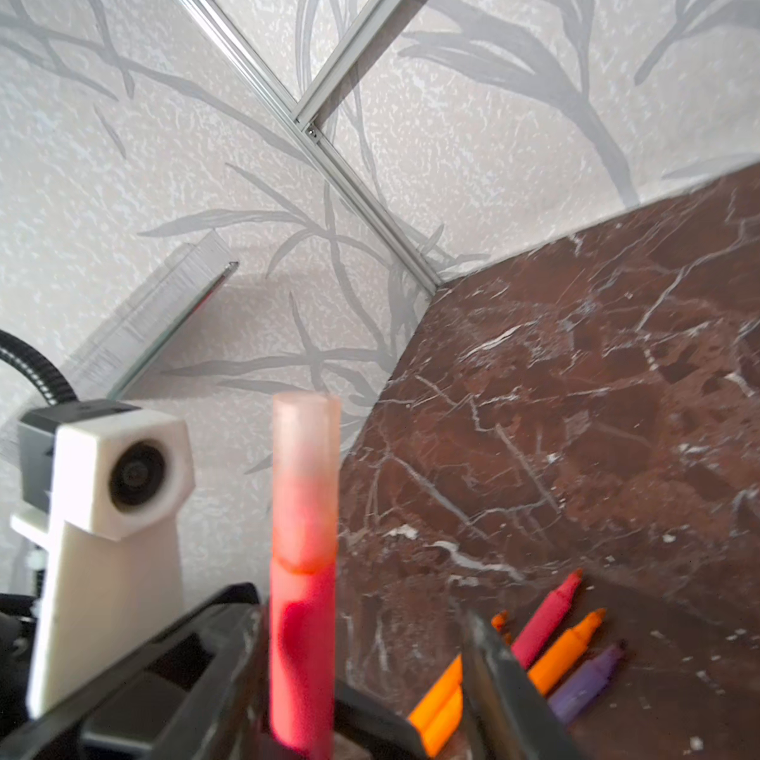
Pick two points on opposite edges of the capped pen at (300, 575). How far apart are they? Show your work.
Actual size ≈ 1.5 cm
Endpoints: (269, 575), (336, 576)
Apparent size = √((336 - 269)² + (576 - 575)²) = 67 px
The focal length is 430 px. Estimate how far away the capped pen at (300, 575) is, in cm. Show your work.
Distance = focal length × actual size / apparent size = 430 × 1.5 / 67 = 9.6 cm
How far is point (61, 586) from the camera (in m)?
0.12
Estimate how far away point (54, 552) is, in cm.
12.4
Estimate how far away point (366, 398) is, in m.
0.83
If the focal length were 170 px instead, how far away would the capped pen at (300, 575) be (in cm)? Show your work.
Distance = focal length × actual size / apparent size = 170 × 1.5 / 67 = 3.8 cm
